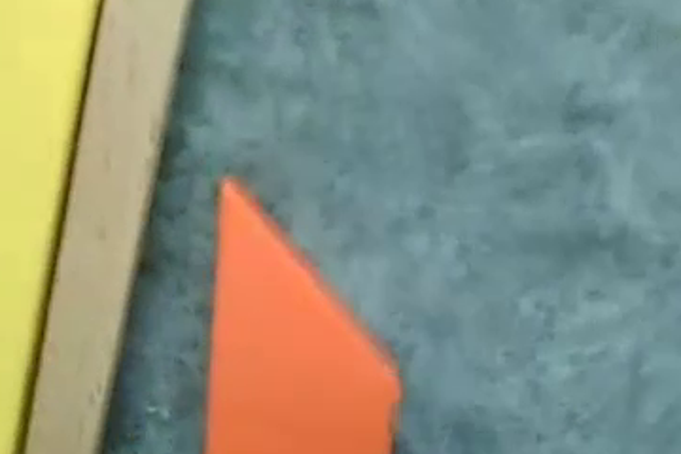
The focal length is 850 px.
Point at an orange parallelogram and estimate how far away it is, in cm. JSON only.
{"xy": [297, 437], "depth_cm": 11.3}
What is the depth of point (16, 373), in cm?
11.1
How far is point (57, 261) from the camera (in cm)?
10.9
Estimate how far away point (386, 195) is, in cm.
11.0
